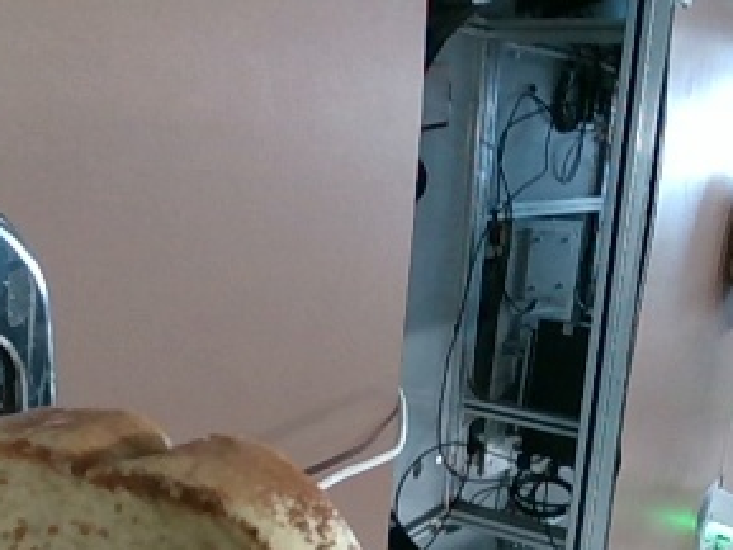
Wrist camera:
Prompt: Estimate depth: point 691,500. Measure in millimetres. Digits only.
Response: 1919

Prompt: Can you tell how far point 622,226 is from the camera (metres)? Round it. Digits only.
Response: 1.44

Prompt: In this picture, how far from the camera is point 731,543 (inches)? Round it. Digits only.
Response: 80

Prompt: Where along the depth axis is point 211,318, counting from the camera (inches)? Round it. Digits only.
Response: 24

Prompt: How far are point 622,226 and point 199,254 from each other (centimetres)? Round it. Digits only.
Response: 96

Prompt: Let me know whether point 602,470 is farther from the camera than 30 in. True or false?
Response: true

